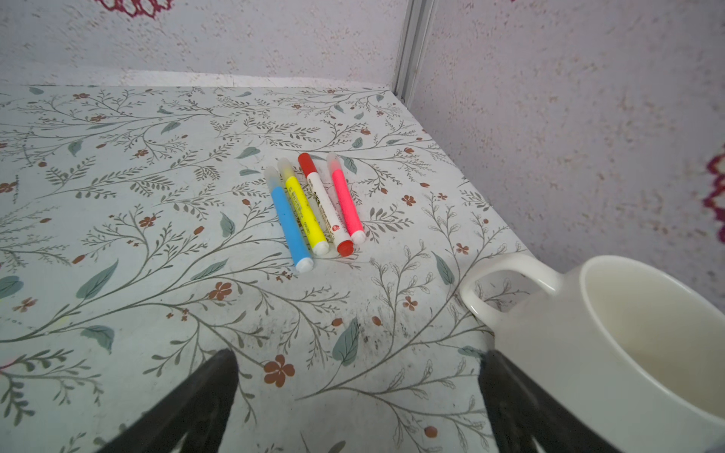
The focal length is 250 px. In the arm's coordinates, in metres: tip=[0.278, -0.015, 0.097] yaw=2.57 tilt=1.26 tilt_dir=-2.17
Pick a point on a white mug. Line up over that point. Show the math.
White mug: at (630, 389)
Going straight down, the gripper lands at: (345, 417)
Offset right in the image ≈ 0.120 m
Offset up in the image ≈ -0.002 m
Image right, in the arm's axes = (cos(yaw), sin(yaw)) = (cos(2.57), sin(2.57)) = (-0.841, 0.541)
Image up, in the arm's axes = (-sin(yaw), cos(yaw)) = (-0.541, -0.841)
Move = offset right × image right + offset up × image up = 0.120 × (-0.841, 0.541) + (-0.002) × (-0.541, -0.841) = (-0.100, 0.067) m
Goal = tip + move = (0.278, -0.015) + (-0.100, 0.067) = (0.178, 0.052) m
Distance to move = √((-0.100)² + 0.067²) = 0.120 m
Lined up to begin with (within 0.02 m)? 0.120 ≥ 0.02, so no
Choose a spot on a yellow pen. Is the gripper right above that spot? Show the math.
Yellow pen: at (313, 231)
Going straight down, the gripper lands at: (345, 417)
Offset right in the image ≈ -0.035 m
Offset up in the image ≈ 0.128 m
Image right, in the arm's axes = (cos(yaw), sin(yaw)) = (cos(2.57), sin(2.57)) = (-0.841, 0.541)
Image up, in the arm's axes = (-sin(yaw), cos(yaw)) = (-0.541, -0.841)
Move = offset right × image right + offset up × image up = -0.035 × (-0.841, 0.541) + 0.128 × (-0.541, -0.841) = (-0.040, -0.127) m
Goal = tip + move = (0.278, -0.015) + (-0.040, -0.127) = (0.238, -0.142) m
Distance to move = √((-0.040)² + (-0.127)²) = 0.133 m
Lined up (within 0.02 m)? 0.133 ≥ 0.02, so no
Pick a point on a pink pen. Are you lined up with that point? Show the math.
Pink pen: at (353, 224)
Going straight down, the gripper lands at: (345, 417)
Offset right in the image ≈ 0.001 m
Offset up in the image ≈ 0.140 m
Image right, in the arm's axes = (cos(yaw), sin(yaw)) = (cos(2.57), sin(2.57)) = (-0.841, 0.541)
Image up, in the arm's axes = (-sin(yaw), cos(yaw)) = (-0.541, -0.841)
Move = offset right × image right + offset up × image up = 0.001 × (-0.841, 0.541) + 0.140 × (-0.541, -0.841) = (-0.077, -0.117) m
Goal = tip + move = (0.278, -0.015) + (-0.077, -0.117) = (0.201, -0.132) m
Distance to move = √((-0.077)² + (-0.117)²) = 0.140 m
Lined up (within 0.02 m)? 0.140 ≥ 0.02, so no
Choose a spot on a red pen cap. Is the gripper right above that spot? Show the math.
Red pen cap: at (306, 161)
Going straight down, the gripper lands at: (345, 417)
Offset right in the image ≈ -0.056 m
Offset up in the image ≈ 0.229 m
Image right, in the arm's axes = (cos(yaw), sin(yaw)) = (cos(2.57), sin(2.57)) = (-0.841, 0.541)
Image up, in the arm's axes = (-sin(yaw), cos(yaw)) = (-0.541, -0.841)
Move = offset right × image right + offset up × image up = -0.056 × (-0.841, 0.541) + 0.229 × (-0.541, -0.841) = (-0.077, -0.223) m
Goal = tip + move = (0.278, -0.015) + (-0.077, -0.223) = (0.201, -0.238) m
Distance to move = √((-0.077)² + (-0.223)²) = 0.236 m
Lined up (within 0.02 m)? 0.236 ≥ 0.02, so no
